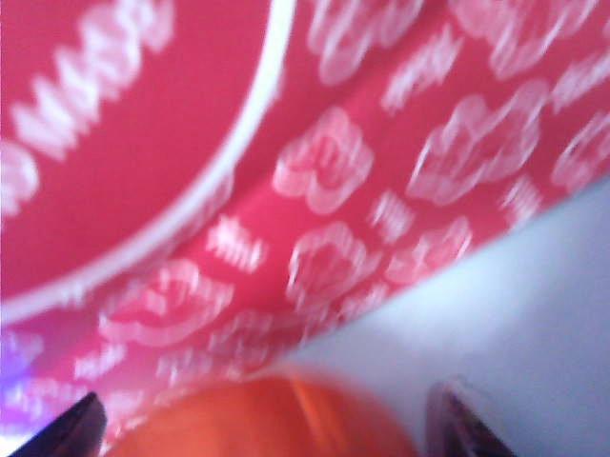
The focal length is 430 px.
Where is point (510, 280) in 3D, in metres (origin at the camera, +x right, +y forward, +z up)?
(0.052, 0.113, -0.014)

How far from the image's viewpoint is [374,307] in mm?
132

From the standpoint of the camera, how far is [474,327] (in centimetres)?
11.4

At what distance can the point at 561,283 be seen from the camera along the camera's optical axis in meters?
0.106

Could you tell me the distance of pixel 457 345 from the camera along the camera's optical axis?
11.5 centimetres

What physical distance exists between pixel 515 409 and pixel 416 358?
0.027 m

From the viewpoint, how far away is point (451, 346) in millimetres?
116

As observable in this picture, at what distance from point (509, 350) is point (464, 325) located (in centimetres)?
1.2

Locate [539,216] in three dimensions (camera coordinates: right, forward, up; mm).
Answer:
(60, 114, 3)

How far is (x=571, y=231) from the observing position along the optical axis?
0.355 ft

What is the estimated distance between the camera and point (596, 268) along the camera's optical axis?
10.3 centimetres

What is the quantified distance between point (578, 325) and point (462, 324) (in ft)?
0.086

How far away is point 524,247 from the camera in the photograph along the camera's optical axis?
0.372 feet

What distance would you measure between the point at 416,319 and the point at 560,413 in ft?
0.131

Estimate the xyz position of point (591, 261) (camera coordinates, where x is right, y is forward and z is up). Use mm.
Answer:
(67, 104, -8)

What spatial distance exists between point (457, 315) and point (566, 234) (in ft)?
0.112

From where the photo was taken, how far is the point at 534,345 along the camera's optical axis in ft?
0.345
